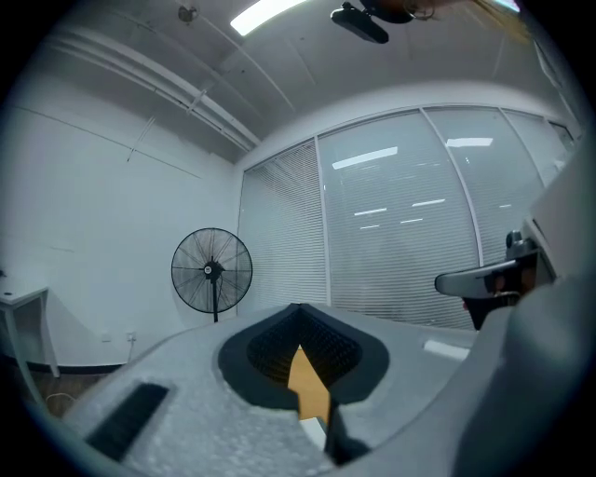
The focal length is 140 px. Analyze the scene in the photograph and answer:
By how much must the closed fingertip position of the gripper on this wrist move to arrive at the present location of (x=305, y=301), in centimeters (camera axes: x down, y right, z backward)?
(47.7, 5.3, -96.1)

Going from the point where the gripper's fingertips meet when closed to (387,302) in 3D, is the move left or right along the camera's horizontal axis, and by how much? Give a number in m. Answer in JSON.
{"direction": "right", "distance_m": 0.589}

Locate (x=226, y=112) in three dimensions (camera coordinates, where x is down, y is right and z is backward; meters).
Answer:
(-1.468, -0.850, -1.239)

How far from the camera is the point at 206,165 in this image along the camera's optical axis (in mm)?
1587

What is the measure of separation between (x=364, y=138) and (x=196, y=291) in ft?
6.78

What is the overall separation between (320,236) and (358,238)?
0.29m

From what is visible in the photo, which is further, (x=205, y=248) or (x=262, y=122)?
(x=262, y=122)

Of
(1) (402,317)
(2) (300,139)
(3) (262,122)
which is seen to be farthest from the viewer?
(3) (262,122)

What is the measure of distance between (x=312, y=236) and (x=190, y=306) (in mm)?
1219

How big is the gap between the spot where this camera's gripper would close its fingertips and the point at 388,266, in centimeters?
96.2

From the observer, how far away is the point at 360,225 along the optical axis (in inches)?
38.89

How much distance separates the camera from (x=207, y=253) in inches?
45.95

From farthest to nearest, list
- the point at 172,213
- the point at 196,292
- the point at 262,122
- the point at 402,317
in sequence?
the point at 262,122 > the point at 172,213 > the point at 196,292 > the point at 402,317

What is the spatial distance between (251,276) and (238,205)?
955 millimetres

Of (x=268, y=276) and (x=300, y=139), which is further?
(x=300, y=139)

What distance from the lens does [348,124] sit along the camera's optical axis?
116.2cm

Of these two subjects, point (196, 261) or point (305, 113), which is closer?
point (196, 261)

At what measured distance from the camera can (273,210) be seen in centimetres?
142.6

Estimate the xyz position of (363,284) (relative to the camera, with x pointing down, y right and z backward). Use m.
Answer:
(0.342, 0.455, -0.900)

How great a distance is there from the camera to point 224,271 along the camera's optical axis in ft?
4.07

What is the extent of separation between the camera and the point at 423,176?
2.627 ft

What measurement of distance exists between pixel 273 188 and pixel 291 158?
39.7cm

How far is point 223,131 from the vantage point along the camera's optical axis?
1.46 meters

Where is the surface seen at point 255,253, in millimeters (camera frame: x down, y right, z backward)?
(191, -448, -1433)

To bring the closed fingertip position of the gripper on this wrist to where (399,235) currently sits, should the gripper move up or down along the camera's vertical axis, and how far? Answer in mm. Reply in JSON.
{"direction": "up", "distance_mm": 56}

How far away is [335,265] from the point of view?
1023 mm

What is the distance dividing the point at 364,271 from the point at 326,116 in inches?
66.39
